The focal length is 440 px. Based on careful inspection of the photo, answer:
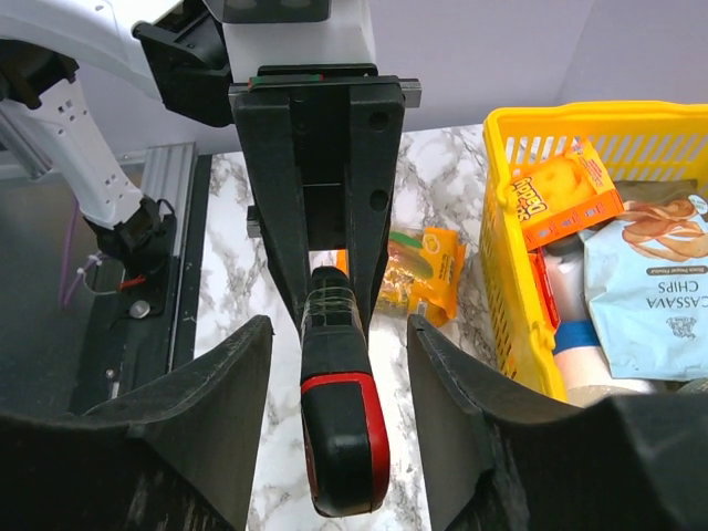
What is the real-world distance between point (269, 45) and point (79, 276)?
670 millimetres

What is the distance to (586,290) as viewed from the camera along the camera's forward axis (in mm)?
485

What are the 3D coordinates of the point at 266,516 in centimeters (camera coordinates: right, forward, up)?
(-10.5, 49.9, -28.7)

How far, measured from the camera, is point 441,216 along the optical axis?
73.9cm

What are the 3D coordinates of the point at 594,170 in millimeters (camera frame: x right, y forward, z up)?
(273, 494, 111)

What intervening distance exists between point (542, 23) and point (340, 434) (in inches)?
34.49

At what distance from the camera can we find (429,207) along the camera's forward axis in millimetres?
752

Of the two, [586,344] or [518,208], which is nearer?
[586,344]

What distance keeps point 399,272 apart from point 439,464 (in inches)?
19.75

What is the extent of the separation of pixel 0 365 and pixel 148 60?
0.573 meters

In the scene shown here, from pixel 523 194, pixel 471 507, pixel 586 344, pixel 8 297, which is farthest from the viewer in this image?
pixel 8 297

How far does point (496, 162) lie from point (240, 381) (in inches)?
16.78

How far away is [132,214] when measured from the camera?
0.589m

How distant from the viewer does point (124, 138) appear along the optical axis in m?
0.847

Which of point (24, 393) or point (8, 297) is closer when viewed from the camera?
point (24, 393)

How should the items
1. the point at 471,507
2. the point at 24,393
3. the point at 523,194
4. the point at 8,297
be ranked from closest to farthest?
1. the point at 471,507
2. the point at 523,194
3. the point at 24,393
4. the point at 8,297

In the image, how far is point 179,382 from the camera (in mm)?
93

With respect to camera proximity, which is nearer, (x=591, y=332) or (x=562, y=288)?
(x=591, y=332)

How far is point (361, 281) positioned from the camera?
194mm

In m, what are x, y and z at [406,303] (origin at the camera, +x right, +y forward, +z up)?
(0.067, 0.592, -0.049)

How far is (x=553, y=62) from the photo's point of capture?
824 millimetres

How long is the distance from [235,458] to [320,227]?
115 millimetres

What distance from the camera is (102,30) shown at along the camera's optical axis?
0.282 metres
